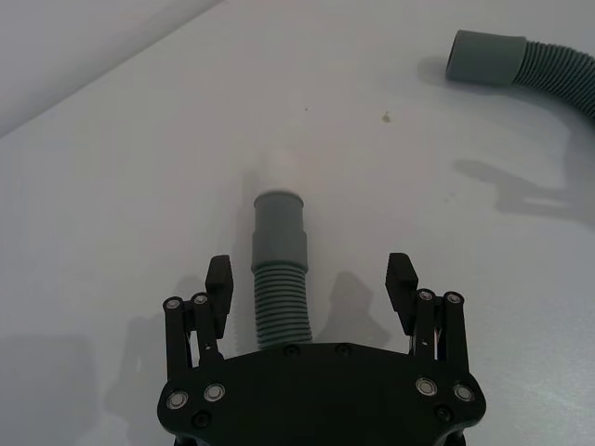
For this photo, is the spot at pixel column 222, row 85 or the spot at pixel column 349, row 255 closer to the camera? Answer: spot at pixel column 349, row 255
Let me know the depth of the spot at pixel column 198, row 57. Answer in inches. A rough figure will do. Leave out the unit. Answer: 9
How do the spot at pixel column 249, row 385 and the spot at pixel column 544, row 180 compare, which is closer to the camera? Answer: spot at pixel column 249, row 385
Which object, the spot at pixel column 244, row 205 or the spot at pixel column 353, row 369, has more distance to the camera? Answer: spot at pixel column 244, row 205
